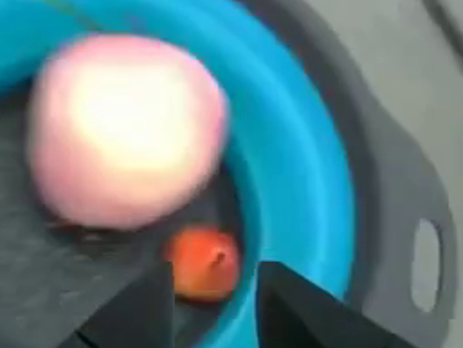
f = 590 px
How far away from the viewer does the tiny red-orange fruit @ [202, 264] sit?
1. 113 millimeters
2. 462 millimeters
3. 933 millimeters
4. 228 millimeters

4.

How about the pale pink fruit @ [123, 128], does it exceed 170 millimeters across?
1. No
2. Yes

1.

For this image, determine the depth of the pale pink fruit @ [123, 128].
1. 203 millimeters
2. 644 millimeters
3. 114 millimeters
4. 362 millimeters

1.

